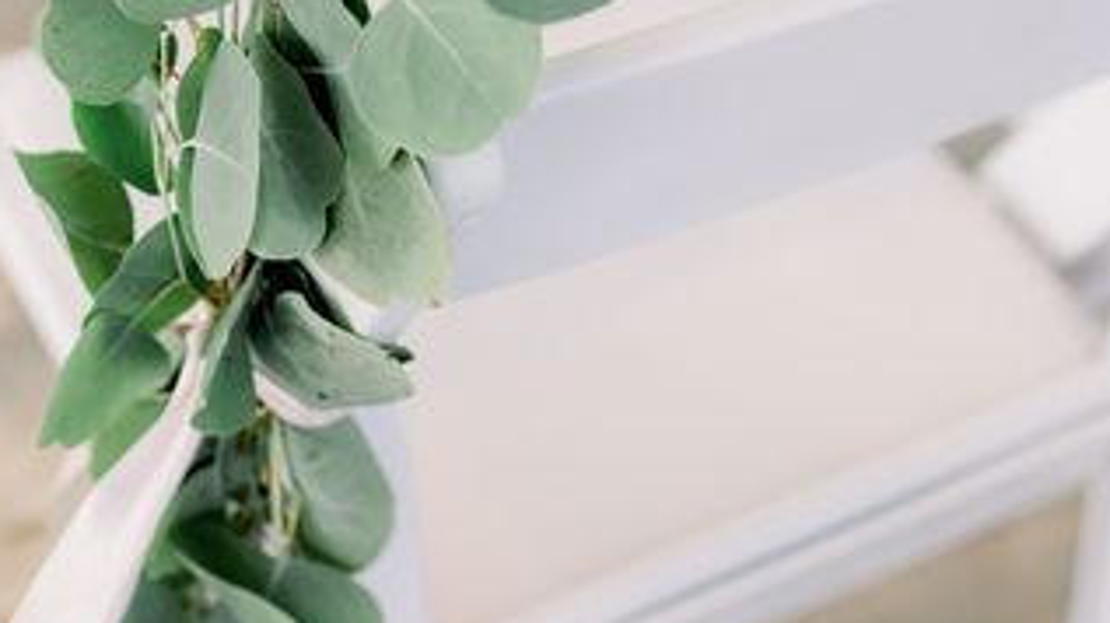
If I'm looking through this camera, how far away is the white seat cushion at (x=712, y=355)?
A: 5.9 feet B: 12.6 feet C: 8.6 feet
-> A
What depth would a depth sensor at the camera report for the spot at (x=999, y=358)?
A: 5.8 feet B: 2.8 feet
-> A
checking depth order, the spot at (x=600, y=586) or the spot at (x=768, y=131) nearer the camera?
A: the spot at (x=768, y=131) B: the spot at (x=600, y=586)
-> A
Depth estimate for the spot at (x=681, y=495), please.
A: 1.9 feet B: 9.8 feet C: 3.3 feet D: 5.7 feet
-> D
